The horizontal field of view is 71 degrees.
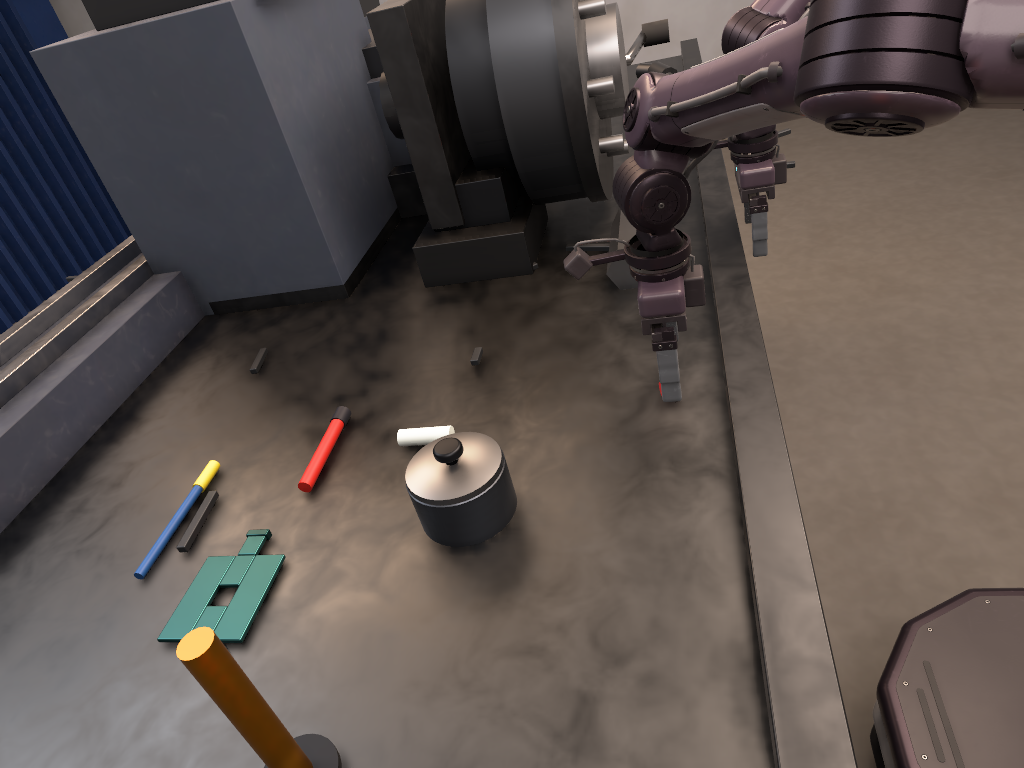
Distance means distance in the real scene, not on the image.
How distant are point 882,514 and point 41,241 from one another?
440.6 cm

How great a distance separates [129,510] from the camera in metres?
0.945

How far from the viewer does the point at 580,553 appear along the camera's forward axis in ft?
2.359

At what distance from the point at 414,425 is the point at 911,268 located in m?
2.264

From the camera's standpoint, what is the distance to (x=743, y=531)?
0.697m

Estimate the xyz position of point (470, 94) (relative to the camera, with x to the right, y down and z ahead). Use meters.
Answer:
(-0.066, -0.461, 1.146)

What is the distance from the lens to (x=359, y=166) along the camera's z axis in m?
1.418

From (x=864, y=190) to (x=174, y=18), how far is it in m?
2.890

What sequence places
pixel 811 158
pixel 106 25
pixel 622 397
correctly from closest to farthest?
pixel 622 397
pixel 106 25
pixel 811 158

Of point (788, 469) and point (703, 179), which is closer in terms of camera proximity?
point (788, 469)

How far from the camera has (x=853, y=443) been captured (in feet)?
6.343

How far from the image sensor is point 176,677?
705 mm

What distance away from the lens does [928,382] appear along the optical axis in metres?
2.060

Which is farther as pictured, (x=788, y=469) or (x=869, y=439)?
(x=869, y=439)

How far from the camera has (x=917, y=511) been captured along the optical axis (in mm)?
1712

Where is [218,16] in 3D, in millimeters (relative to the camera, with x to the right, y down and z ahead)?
(-433, -543, 1063)

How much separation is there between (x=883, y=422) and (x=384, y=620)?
1710mm

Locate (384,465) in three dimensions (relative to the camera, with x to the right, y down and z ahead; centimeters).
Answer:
(-16.0, 10.2, 90.3)

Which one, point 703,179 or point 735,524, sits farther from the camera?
point 703,179

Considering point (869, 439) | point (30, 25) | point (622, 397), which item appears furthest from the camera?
point (30, 25)

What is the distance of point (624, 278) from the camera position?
1117 mm

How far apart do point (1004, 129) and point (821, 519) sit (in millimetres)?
2620

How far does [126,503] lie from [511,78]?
0.815 m
